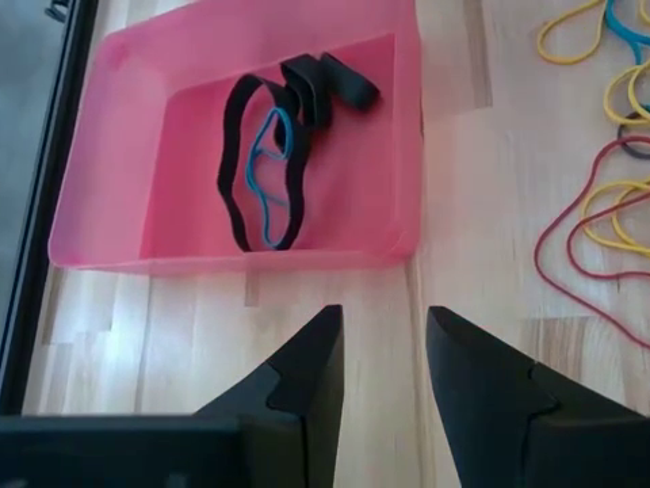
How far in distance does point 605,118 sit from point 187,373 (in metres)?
0.307

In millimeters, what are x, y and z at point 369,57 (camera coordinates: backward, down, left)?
(-309, -131, -31)

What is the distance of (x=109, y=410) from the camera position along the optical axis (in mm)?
339

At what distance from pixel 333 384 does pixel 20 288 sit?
0.418 m

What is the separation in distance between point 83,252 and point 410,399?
250 mm

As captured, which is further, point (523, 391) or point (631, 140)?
point (631, 140)

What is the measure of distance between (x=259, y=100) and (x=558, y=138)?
0.717 ft

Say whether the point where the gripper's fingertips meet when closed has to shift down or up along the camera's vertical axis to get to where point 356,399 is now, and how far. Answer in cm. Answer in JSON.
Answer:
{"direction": "down", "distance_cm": 7.0}

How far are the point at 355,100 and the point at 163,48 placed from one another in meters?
0.172

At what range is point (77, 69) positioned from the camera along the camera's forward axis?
468 millimetres

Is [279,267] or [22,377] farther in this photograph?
[22,377]

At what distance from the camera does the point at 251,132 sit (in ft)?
1.122

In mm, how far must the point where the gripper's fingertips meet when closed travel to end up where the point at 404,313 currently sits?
148

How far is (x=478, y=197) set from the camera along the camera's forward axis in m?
0.249

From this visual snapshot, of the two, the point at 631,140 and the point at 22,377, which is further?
the point at 22,377

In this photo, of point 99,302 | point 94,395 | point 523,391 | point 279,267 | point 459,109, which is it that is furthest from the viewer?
point 99,302

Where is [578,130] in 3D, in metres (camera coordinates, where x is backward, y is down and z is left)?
(-0.232, -0.062, -0.139)

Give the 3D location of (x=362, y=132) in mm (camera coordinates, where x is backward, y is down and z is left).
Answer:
(-297, -75, -25)

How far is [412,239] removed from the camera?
0.244m

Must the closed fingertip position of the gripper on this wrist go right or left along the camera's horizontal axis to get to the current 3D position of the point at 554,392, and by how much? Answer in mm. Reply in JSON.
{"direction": "right", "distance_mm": 18}

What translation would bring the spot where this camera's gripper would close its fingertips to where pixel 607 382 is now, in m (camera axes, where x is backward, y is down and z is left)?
(-0.089, 0.045, -0.117)

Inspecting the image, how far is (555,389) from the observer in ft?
0.208

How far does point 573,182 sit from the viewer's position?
227 millimetres

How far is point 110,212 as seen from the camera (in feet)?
1.142

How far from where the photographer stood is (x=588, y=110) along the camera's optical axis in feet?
0.764

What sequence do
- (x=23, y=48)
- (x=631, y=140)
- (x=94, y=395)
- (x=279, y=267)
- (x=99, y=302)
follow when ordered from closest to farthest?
1. (x=631, y=140)
2. (x=279, y=267)
3. (x=94, y=395)
4. (x=99, y=302)
5. (x=23, y=48)
